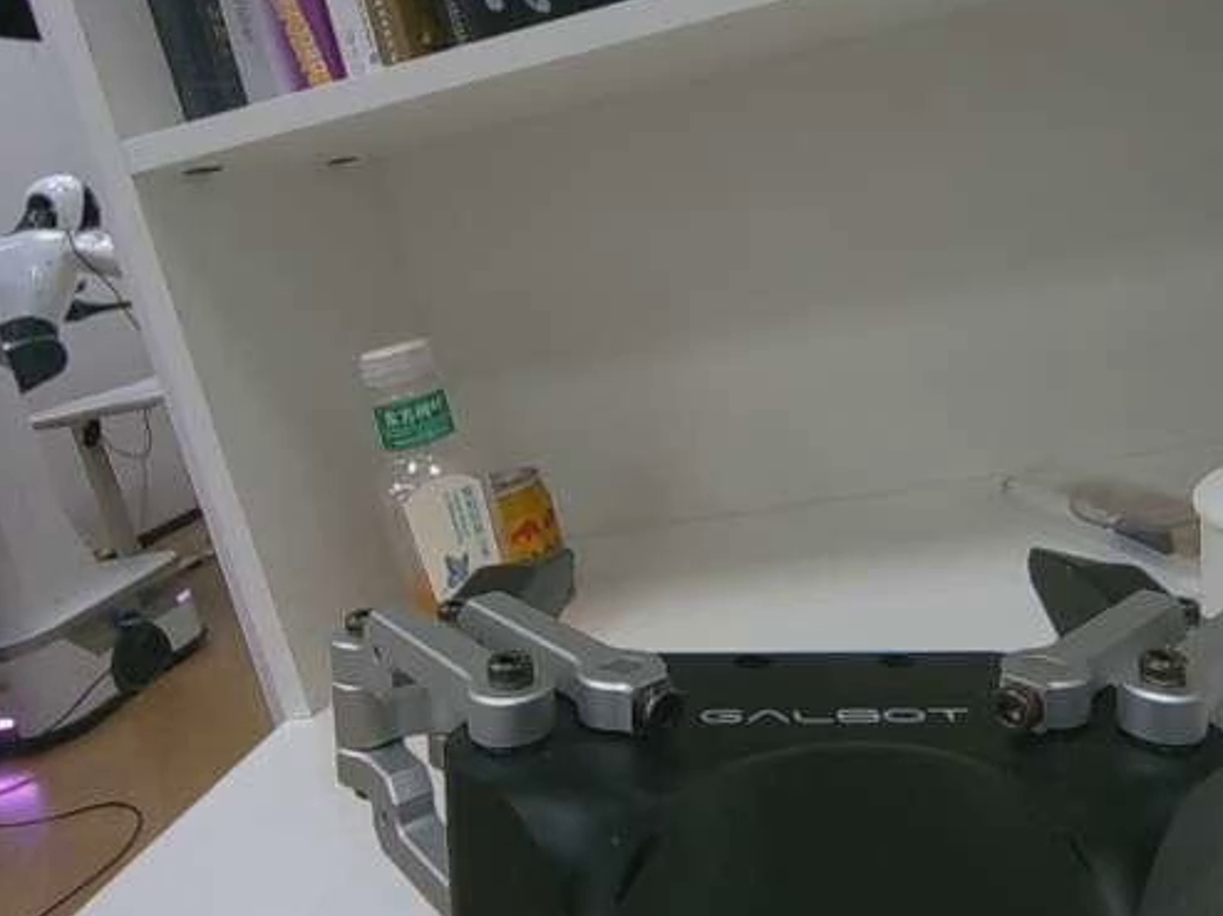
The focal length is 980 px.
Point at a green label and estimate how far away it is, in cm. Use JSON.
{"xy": [410, 423], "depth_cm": 53.8}
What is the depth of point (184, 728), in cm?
224.8
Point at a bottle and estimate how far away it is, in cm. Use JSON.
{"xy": [442, 529], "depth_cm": 53.6}
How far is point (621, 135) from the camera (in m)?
0.690
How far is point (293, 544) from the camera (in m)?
0.573
